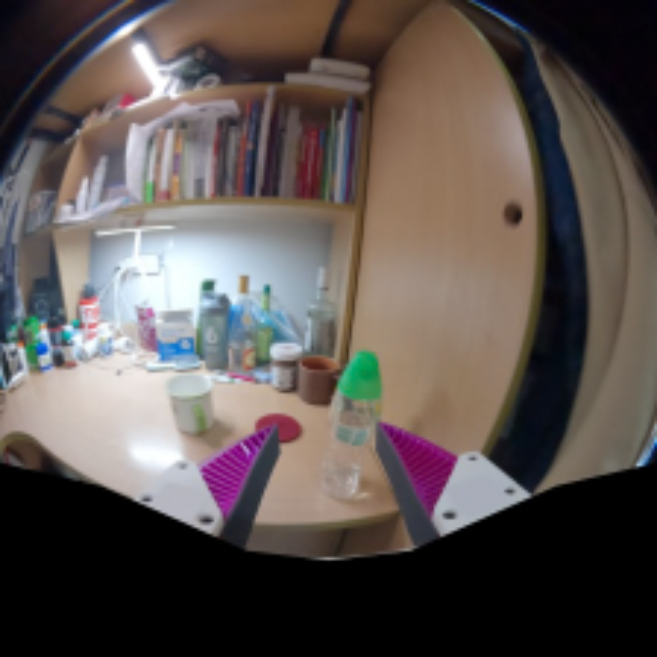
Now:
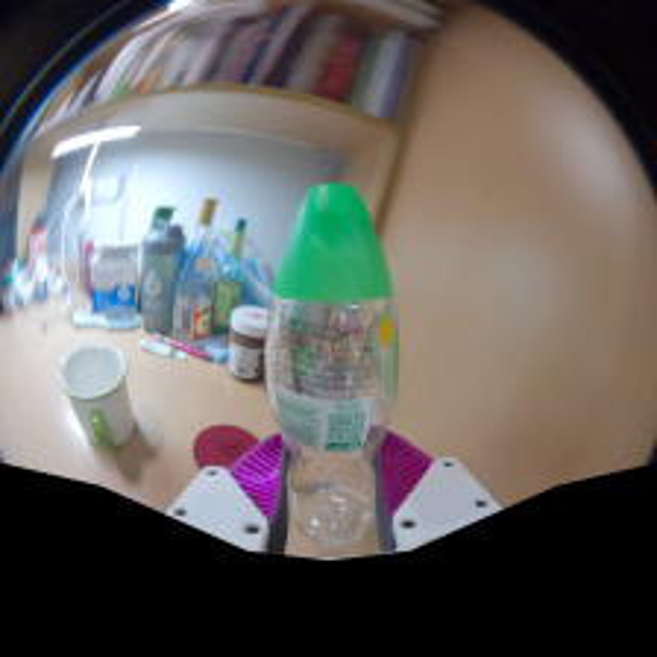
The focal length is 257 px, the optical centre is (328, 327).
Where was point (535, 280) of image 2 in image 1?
[413, 299]
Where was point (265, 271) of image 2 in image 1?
[288, 318]
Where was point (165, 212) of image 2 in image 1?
[209, 284]
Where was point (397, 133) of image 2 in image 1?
[358, 211]
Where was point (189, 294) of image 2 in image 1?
[239, 340]
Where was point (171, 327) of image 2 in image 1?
[227, 363]
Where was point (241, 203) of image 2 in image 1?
[262, 269]
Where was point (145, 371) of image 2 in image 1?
[214, 391]
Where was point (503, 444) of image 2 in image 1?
[413, 383]
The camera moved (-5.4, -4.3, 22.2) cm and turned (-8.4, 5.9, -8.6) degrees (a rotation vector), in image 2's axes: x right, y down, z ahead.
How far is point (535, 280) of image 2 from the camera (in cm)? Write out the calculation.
Same point in image 1: (413, 299)
Lens distortion: too large to triangulate
Depth: about 13.6 cm
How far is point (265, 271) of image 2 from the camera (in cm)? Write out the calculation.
Same point in image 1: (288, 318)
Lens distortion: small
Without the rotation = (288, 318) rotated by (8.4, -5.9, 8.6) degrees = (264, 271)
Parallax in x = 264 - 265 = -1 px, too small to triangulate
Depth: about 49.3 cm
